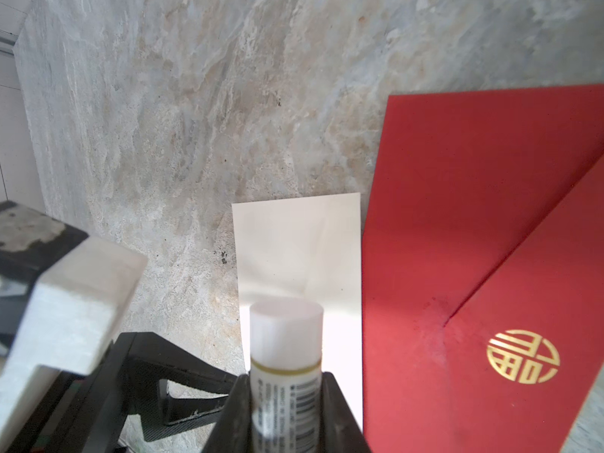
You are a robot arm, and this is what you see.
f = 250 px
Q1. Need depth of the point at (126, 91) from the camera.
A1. Roughly 28.2 centimetres.

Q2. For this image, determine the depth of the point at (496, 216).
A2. About 13.1 centimetres.

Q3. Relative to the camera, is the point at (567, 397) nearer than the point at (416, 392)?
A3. Yes.

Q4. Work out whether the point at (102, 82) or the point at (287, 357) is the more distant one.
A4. The point at (102, 82).

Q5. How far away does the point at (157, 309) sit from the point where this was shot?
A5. 30.2 centimetres, roughly.

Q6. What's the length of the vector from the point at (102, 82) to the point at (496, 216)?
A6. 41.9 centimetres

